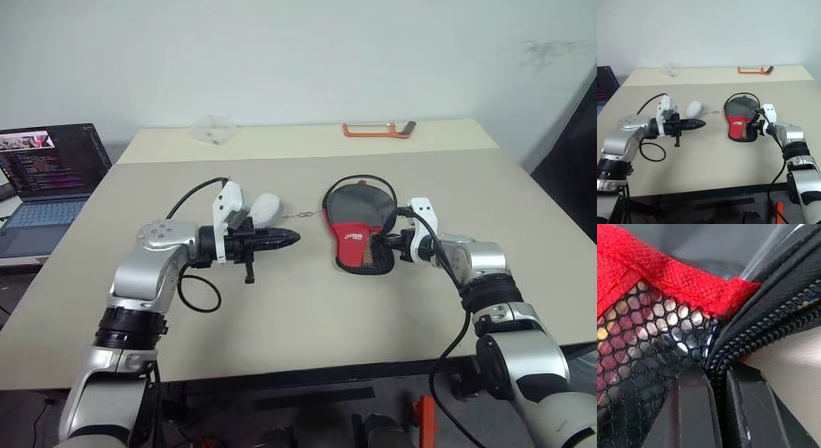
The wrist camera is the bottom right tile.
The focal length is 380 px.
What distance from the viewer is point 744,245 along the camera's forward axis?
4.03 inches

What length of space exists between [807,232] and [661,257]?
0.038m

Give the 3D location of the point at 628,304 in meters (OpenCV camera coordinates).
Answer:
(-0.021, -0.008, 0.099)

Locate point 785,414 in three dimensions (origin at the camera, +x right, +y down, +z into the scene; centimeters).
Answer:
(1.4, 1.5, 7.2)

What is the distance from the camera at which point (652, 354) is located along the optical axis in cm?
9.5

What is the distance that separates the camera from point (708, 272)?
0.330 feet

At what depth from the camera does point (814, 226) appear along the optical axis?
87mm

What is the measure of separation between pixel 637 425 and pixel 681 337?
0.95 inches

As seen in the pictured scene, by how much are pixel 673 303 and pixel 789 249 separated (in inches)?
1.25

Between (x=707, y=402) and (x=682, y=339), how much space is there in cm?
2.7

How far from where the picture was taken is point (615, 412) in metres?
0.090

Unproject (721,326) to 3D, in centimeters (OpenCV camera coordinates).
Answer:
(0.3, -0.2, 8.9)

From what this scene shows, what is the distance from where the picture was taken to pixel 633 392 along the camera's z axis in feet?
0.302

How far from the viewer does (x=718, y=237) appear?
0.349ft

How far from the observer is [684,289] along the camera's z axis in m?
0.099

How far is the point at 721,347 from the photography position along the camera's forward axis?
0.086 m
